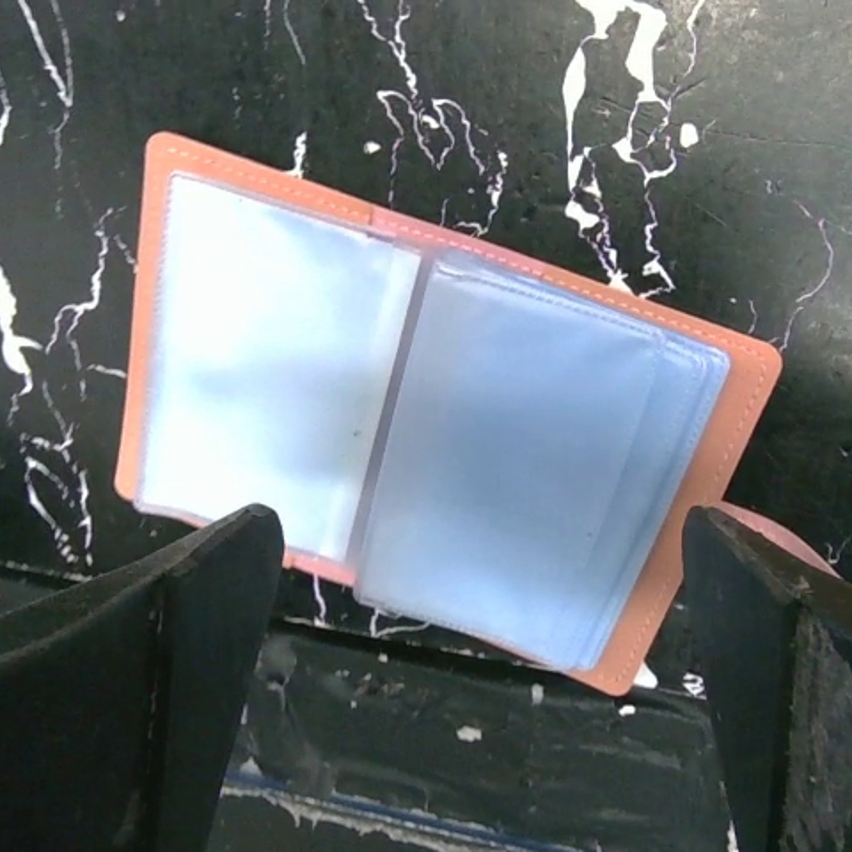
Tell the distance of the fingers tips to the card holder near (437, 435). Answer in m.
0.047

